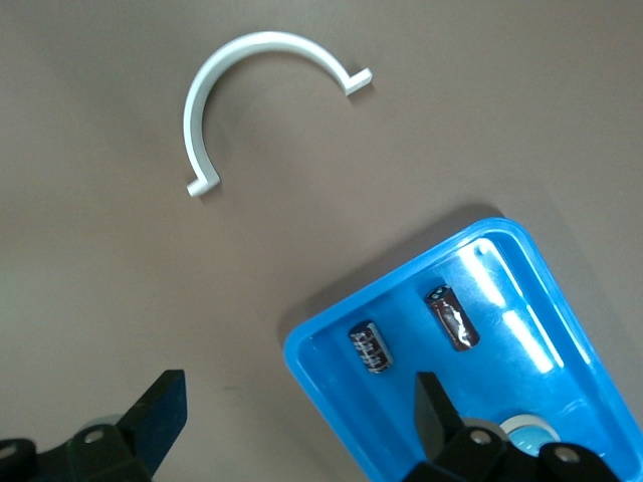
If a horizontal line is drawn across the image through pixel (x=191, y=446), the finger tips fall above it.
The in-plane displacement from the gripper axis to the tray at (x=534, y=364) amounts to 23.0cm to the right and 8.3cm down.
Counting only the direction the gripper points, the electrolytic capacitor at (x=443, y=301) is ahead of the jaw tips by 20.6cm.
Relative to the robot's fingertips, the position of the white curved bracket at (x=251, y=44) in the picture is higher.
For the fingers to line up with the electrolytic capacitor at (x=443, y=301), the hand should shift 12.3cm to the right.
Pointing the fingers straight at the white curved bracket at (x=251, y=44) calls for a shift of 5.4cm to the left and 22.2cm up.
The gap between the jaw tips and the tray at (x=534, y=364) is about 34.0cm.
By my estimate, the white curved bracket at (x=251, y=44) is 33.9cm from the camera.
